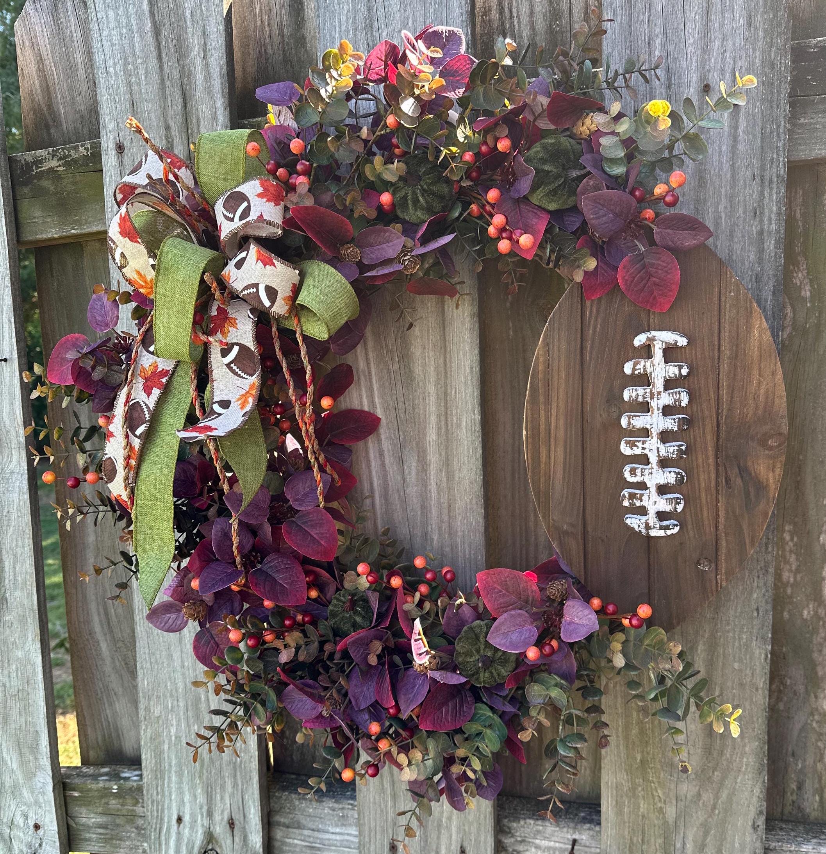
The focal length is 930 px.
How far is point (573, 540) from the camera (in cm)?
78.2
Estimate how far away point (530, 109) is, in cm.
73.6
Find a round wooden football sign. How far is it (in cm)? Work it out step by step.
Pixel: (658, 439)
Endpoints: (658, 623), (681, 254)
Size in pixels = √((681 − 658)² + (623 − 254)²) = 370 px
Physical size ≈ 30.6 cm
Distance from the camera = focal length × physical size / size in pixels = 930 × 30.6 / 370 = 76.9 cm
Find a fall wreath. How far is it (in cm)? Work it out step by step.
Pixel: (284, 425)
Endpoints: (332, 778), (404, 37)
Size in pixels = √((404 − 332)² + (778 − 37)²) = 744 px
Physical size ≈ 61.8 cm
Distance from the camera = focal length × physical size / size in pixels = 930 × 61.8 / 744 = 77.2 cm
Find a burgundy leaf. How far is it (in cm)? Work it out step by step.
Pixel: (322, 226)
Endpoints: (292, 207), (348, 242)
Size in pixels = √((348 − 292)² + (242 − 207)²) = 66 px
Physical size ≈ 5.3 cm
Distance from the camera = focal length × physical size / size in pixels = 930 × 5.3 / 66 = 74.7 cm
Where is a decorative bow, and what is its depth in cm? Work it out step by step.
Pixel: (167, 354)
Endpoints: (150, 604), (229, 132)
Size in pixels = √((229 − 150)² + (604 − 132)²) = 479 px
Physical size ≈ 39.1 cm
Distance from the camera = focal length × physical size / size in pixels = 930 × 39.1 / 479 = 75.9 cm
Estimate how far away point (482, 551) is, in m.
0.85
